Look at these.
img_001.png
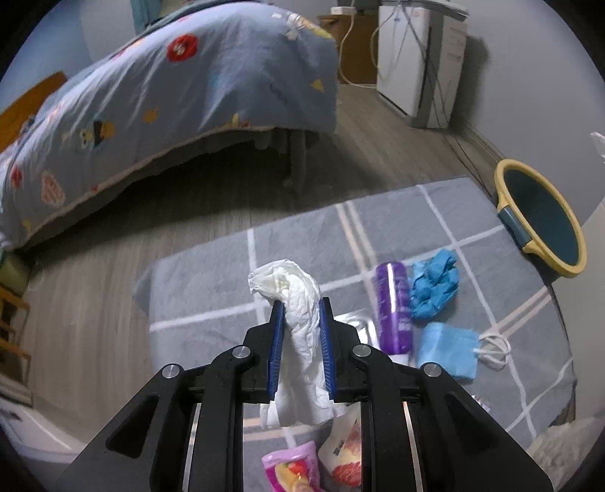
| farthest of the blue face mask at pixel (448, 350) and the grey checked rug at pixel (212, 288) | The grey checked rug |
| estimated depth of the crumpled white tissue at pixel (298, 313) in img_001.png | 11.6 cm |
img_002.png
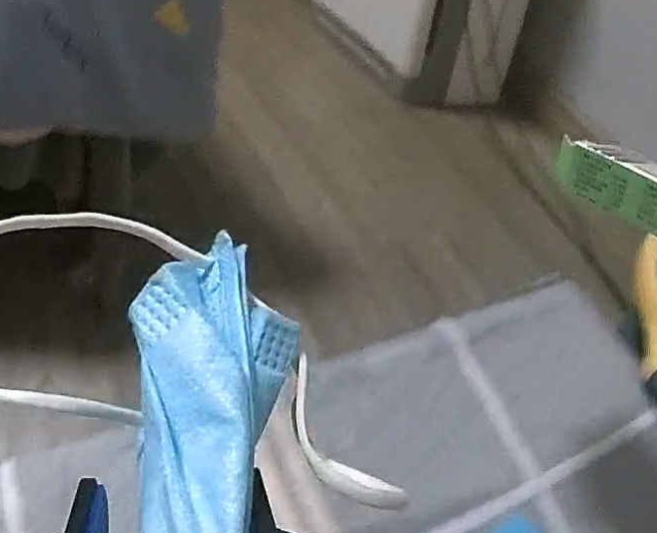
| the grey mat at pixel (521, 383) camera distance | 33.8 cm |
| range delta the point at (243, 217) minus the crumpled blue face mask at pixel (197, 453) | 64.9 cm |
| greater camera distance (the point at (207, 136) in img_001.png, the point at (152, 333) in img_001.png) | The point at (207, 136) in img_001.png |
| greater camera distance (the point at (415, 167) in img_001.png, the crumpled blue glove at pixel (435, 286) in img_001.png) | The point at (415, 167) in img_001.png |
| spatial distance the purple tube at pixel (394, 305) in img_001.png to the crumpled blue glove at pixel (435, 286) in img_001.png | 5.0 cm |
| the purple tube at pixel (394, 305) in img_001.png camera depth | 19.5 cm |
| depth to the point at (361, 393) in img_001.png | 6.2 cm |
